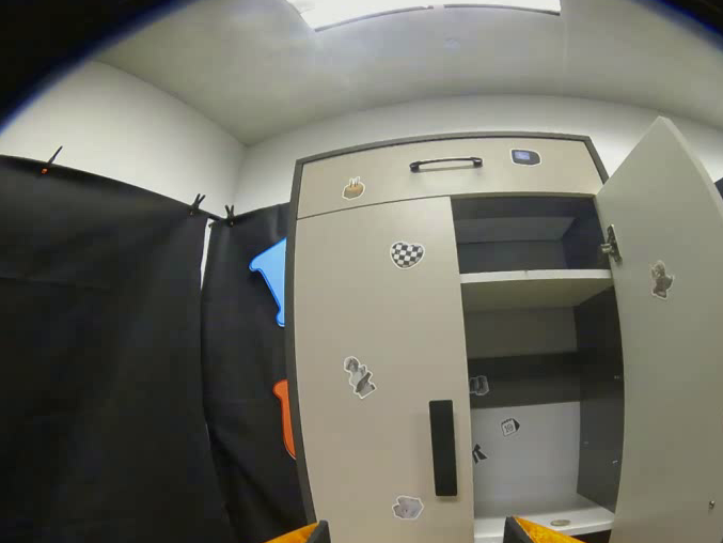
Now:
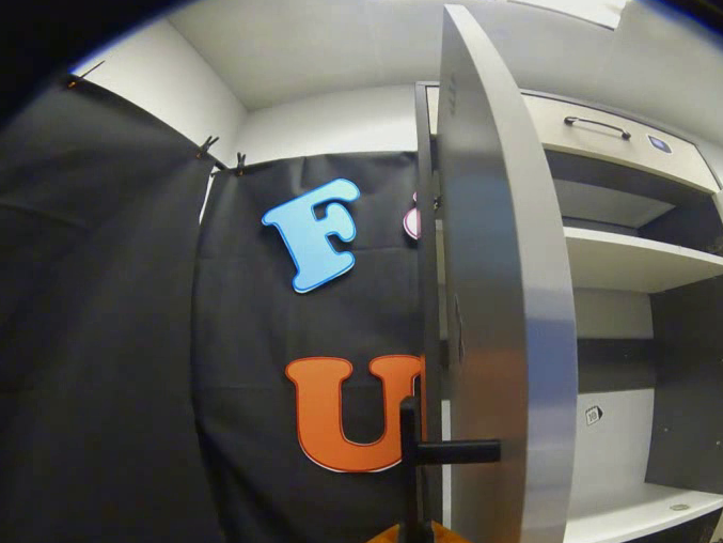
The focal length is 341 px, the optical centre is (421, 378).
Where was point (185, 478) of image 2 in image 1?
[199, 470]
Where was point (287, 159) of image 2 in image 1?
[266, 208]
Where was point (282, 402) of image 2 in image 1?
[272, 414]
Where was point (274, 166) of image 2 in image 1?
[257, 215]
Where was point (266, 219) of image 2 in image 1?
[252, 265]
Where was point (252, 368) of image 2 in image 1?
[250, 387]
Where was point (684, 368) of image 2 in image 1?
[599, 381]
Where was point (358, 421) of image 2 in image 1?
hidden
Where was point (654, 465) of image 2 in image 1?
[581, 478]
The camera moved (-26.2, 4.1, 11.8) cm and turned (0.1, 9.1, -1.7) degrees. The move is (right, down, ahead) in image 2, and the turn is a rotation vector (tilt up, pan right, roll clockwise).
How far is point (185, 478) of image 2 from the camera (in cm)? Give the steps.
In image 1: (199, 470)
Lens distortion: too large to triangulate
Depth by eye ≈ 57.3 cm
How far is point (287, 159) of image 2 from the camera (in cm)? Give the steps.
In image 1: (266, 208)
Lens distortion: too large to triangulate
Depth by eye ≈ 72.0 cm
